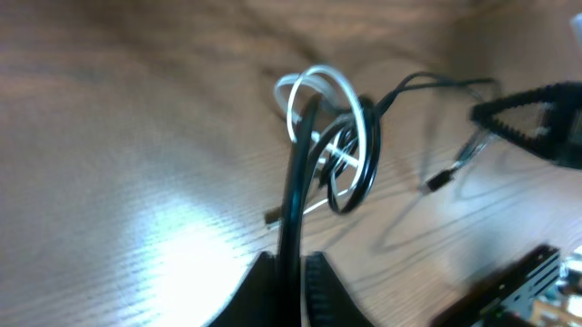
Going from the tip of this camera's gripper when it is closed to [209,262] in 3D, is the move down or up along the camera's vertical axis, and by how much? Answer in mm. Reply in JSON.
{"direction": "down", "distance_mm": 51}

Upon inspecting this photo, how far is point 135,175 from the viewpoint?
0.217 metres

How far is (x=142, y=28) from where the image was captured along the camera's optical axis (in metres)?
0.206

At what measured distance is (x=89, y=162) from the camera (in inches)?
8.00

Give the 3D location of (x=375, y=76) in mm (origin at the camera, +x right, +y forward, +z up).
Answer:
(84, 302, 89)

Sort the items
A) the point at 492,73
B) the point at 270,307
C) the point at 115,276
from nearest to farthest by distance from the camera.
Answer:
1. the point at 270,307
2. the point at 115,276
3. the point at 492,73

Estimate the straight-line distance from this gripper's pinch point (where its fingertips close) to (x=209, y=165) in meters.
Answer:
0.163

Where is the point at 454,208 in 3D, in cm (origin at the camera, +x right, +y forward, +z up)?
(21.2, 38.8, -5.9)

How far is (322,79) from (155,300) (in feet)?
0.773

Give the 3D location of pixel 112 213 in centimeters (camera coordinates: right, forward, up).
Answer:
(-13.2, 21.4, -3.6)

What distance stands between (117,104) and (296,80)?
0.142 meters

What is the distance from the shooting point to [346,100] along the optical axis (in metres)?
0.289

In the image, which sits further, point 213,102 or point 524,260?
point 524,260

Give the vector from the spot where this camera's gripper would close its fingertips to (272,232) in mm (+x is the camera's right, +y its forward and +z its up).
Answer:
(-18, 179, -30)

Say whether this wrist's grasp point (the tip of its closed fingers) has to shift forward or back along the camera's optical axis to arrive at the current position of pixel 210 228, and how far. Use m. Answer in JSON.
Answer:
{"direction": "forward", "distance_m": 0.152}

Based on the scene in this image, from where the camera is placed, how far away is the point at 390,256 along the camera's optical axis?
34.7 cm

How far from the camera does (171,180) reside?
0.229 metres

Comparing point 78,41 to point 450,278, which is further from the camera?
point 450,278

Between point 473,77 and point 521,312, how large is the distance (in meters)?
0.362

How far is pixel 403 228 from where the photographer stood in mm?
350

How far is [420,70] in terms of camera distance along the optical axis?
0.329 metres

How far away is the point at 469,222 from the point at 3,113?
49.3cm

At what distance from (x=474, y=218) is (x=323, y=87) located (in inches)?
11.85

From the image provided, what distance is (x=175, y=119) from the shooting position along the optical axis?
224mm

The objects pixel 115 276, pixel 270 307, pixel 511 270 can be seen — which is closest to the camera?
pixel 270 307

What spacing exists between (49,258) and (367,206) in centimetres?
27.6

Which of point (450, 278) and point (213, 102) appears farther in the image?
point (450, 278)
